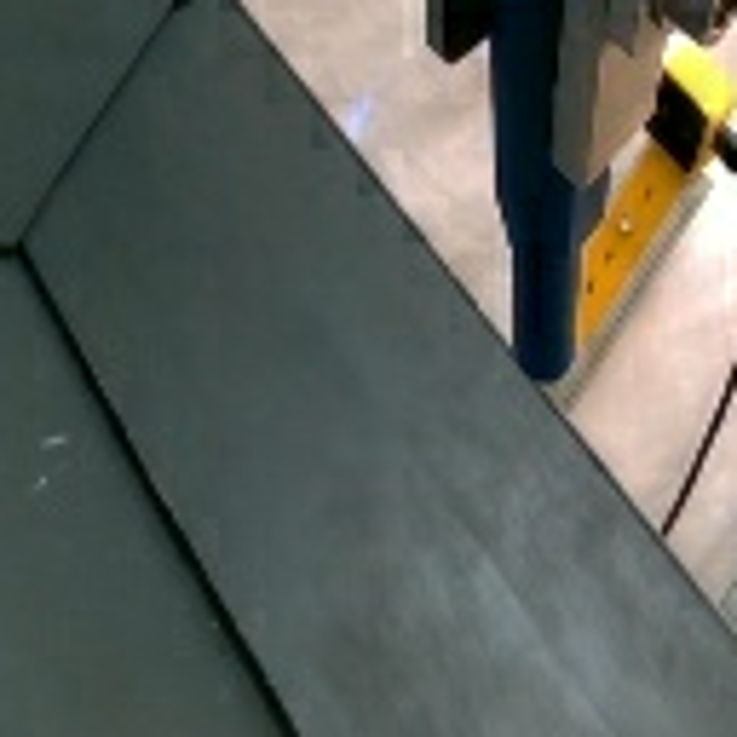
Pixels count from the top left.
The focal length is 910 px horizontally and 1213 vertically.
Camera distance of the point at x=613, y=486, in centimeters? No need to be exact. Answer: 51 centimeters.
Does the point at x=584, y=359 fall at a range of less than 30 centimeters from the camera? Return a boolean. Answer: False
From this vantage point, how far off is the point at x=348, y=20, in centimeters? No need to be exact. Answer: 68 centimeters.
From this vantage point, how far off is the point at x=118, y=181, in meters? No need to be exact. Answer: 0.59 meters.
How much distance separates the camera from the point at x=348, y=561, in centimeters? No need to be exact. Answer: 49 centimeters.
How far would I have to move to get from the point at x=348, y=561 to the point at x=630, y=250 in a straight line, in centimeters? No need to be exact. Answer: 23 centimeters.
